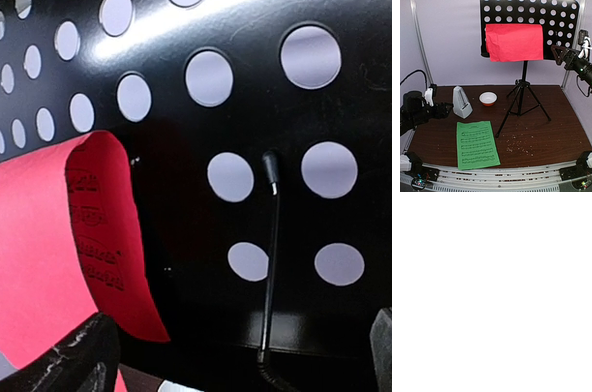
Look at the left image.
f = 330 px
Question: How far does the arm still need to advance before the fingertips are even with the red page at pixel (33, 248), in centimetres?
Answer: 4.2 cm

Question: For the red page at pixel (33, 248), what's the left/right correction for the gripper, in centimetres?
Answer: left 10.1 cm

